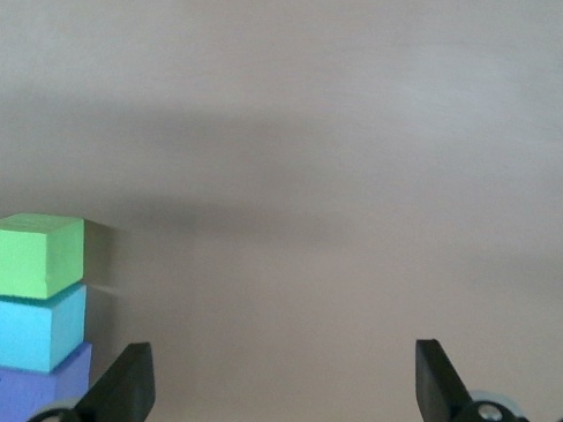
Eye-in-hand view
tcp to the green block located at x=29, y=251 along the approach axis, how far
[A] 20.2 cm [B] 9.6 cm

[A]

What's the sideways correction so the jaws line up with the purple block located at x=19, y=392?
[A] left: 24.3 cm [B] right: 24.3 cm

[A]

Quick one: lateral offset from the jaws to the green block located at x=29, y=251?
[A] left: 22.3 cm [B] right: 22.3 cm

[A]

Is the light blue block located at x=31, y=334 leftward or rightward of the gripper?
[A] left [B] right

[A]

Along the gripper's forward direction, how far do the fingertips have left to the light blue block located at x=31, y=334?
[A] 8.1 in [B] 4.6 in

[A]

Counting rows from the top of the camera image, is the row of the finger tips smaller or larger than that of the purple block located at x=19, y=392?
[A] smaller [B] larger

[A]

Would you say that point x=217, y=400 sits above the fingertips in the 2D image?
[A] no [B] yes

[A]

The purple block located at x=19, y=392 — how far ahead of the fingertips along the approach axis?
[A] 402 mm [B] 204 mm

[B]

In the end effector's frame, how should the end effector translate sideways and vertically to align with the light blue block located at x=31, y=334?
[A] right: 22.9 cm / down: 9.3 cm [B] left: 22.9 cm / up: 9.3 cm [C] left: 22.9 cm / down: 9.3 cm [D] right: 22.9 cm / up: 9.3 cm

[C]

